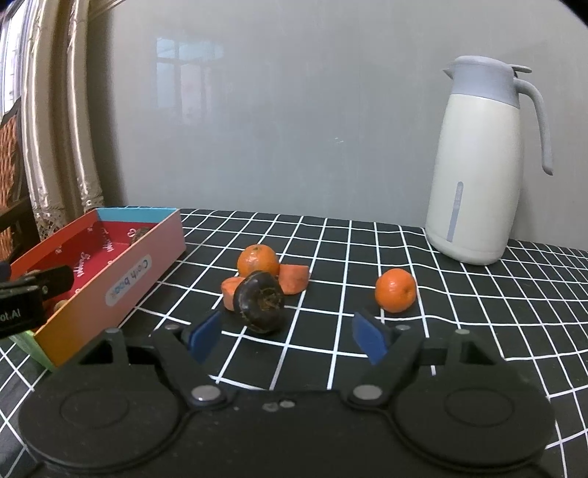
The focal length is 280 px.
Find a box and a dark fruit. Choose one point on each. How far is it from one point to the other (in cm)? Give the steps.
Box: pixel (115, 271), depth ≈ 20.7 cm
Dark fruit: pixel (258, 299), depth ≈ 21.2 cm
Offset in the image plane ≈ 13.1 cm
Depth offset = 21.2 − 20.7 = 0.5 cm
Total distance = √(offset in the image plane² + depth offset²) = √(13.1² + 0.5²) = 13.1 cm
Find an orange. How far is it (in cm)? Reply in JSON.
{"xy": [395, 286], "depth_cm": 22.0}
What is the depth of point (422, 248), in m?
0.335
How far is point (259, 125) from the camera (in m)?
0.426
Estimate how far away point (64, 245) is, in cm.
28.2
